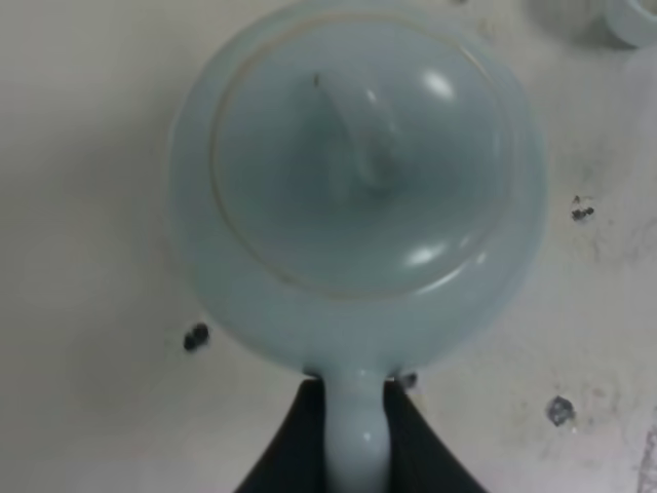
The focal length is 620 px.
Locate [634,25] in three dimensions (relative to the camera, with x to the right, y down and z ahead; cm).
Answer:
(12.2, -8.8, 25.1)

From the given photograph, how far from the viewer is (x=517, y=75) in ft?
0.911

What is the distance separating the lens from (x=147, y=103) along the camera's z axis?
0.278 meters

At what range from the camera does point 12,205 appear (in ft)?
0.883

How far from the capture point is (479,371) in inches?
9.91

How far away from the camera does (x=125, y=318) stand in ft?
0.848

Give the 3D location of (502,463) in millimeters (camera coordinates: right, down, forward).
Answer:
(67, 84, 244)

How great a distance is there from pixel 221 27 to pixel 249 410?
169 mm

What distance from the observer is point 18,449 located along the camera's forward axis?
0.249 m

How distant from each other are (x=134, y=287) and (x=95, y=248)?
2.4cm

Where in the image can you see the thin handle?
(357,421)

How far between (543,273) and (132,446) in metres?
0.179

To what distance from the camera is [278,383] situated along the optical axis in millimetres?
252

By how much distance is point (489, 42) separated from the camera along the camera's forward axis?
0.281 metres

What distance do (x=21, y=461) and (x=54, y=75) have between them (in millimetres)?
164
